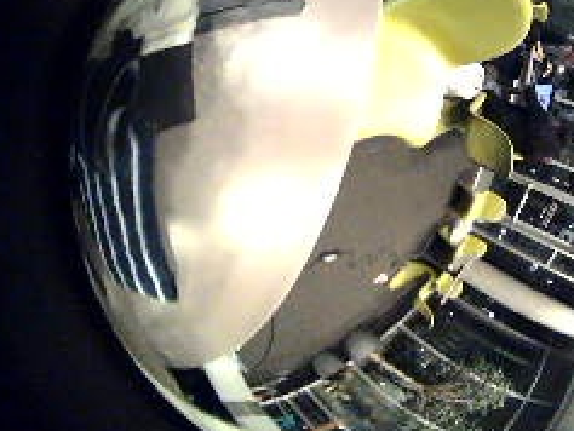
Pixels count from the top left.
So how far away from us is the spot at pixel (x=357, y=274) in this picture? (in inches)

70.7 inches

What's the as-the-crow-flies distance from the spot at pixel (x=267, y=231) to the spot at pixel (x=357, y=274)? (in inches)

71.8 inches

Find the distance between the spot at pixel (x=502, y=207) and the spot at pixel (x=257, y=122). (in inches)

115.7 inches

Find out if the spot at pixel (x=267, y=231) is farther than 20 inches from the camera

no

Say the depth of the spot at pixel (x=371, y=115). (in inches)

18.0 inches

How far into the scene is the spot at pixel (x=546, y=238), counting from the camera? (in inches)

36.4 inches

